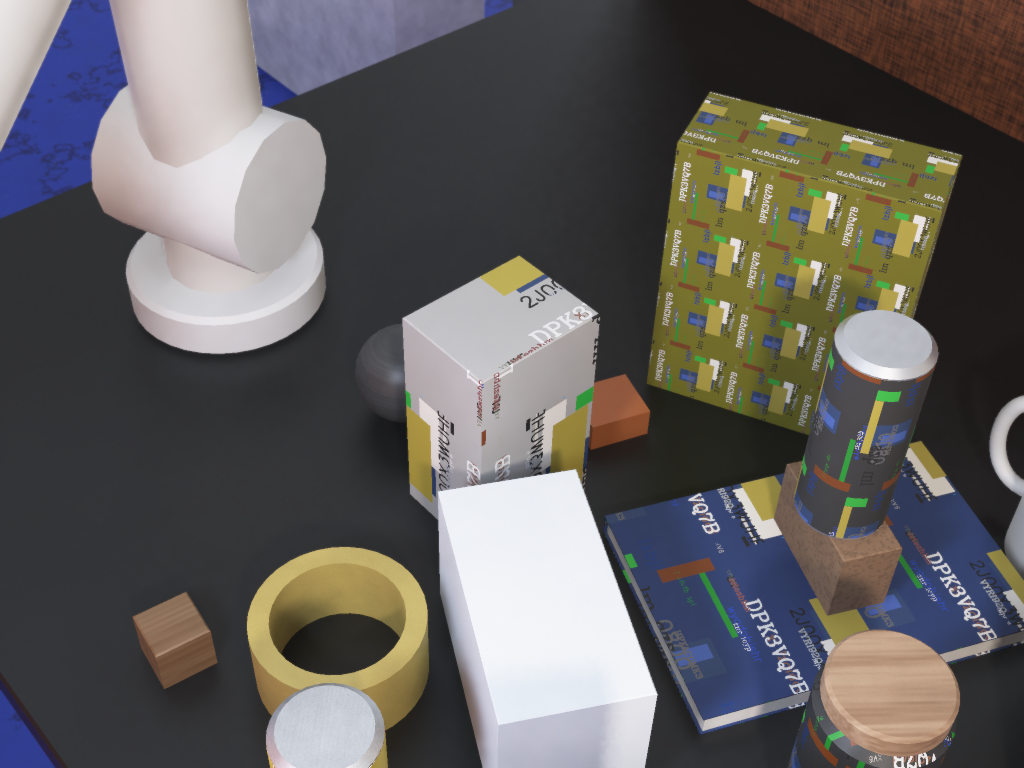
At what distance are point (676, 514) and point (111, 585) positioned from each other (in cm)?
35.1

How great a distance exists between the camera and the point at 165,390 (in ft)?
3.113

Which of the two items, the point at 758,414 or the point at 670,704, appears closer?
the point at 670,704

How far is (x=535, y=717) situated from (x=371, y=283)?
462mm

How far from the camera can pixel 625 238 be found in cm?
108.4

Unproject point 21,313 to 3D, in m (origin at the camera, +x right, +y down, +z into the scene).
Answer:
(-0.362, -0.052, 1.003)

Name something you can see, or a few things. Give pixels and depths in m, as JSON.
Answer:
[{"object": "box", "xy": [785, 251], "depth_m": 0.841}]

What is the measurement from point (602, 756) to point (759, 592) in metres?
0.167

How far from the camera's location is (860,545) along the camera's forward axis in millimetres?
775

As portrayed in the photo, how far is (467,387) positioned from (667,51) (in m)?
0.646

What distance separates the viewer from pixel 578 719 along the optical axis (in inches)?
26.35

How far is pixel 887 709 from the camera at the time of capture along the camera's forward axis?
0.623 metres

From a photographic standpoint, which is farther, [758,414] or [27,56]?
[758,414]

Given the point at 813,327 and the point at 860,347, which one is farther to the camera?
the point at 813,327

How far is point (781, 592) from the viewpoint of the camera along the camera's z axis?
2.674ft

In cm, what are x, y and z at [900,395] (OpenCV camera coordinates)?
(19.8, 0.6, 69.3)

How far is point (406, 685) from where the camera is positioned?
0.748 metres

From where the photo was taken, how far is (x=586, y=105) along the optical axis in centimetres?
122.1
